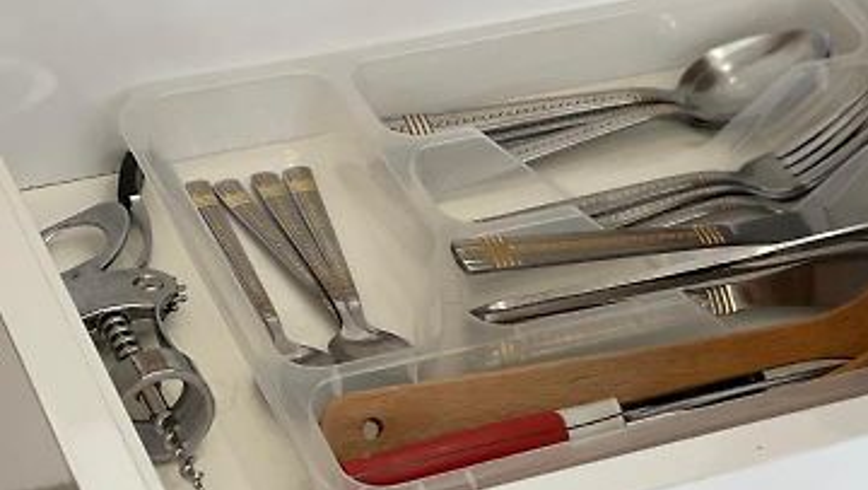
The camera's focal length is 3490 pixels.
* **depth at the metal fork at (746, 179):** 1.44 m
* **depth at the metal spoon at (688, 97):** 1.50 m
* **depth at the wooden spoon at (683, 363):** 1.31 m
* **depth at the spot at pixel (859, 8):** 1.56 m
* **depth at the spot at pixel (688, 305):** 1.35 m
